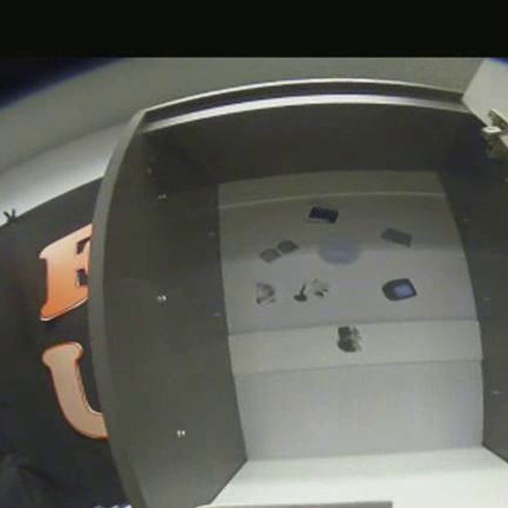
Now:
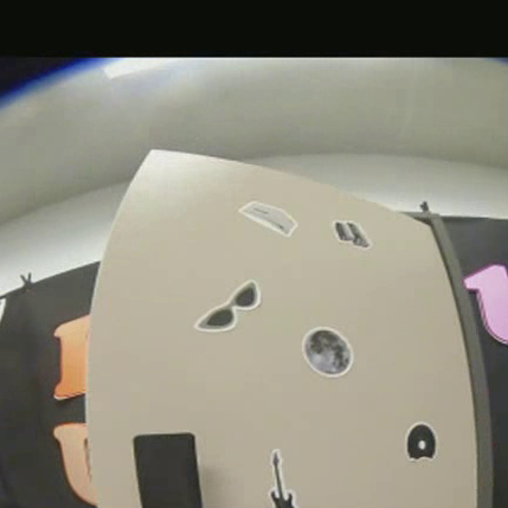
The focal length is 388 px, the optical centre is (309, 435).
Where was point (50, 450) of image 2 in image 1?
[40, 378]
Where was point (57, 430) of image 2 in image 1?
[46, 354]
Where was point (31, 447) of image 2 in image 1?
[21, 380]
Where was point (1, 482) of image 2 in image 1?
out of view
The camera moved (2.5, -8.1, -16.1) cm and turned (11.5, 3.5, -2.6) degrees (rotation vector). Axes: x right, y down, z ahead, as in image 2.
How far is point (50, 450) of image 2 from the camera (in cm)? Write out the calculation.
Same point in image 1: (40, 378)
Lens distortion: too large to triangulate
Depth by eye ≈ 93.4 cm
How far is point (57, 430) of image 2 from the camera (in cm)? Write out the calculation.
Same point in image 1: (46, 354)
Lens distortion: too large to triangulate
Depth by eye ≈ 93.0 cm
